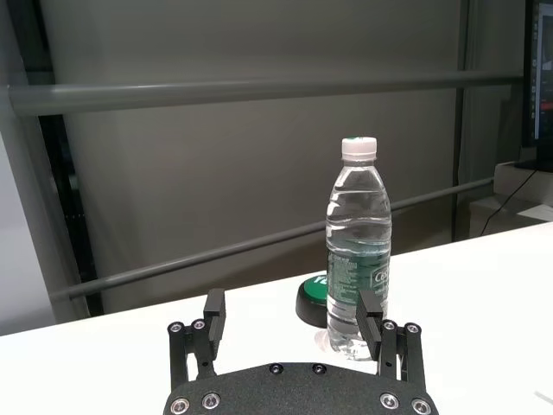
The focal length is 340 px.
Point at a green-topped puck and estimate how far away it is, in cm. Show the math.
Pixel: (309, 300)
Opposite edges: (310, 324), (312, 276)
Apparent size = √((312 - 310)² + (324 - 276)²) = 48 px
Real size ≈ 6.3 cm
Distance from the camera = focal length × real size / apparent size = 340 × 6.3 / 48 = 44.6 cm
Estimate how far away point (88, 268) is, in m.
0.825
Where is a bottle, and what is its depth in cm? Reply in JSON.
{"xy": [358, 211], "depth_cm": 30.8}
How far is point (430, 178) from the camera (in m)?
1.256
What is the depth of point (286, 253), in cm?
105.3
